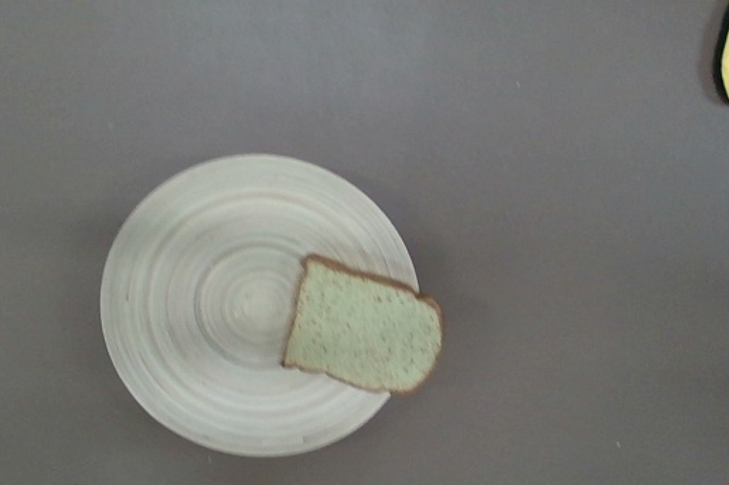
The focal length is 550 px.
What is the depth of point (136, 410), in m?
0.592
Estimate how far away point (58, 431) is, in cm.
59.5
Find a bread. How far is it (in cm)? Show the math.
Position in the image: (361, 327)
Opposite edges: (295, 309), (438, 352)
Size in pixels = √((438 − 295)² + (352 − 309)²) = 149 px
True size ≈ 14.0 cm
Distance from the camera = focal length × true size / size in pixels = 550 × 14.0 / 149 = 51.7 cm
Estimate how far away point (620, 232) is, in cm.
54.1
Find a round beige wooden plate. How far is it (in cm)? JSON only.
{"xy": [210, 307], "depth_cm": 54.3}
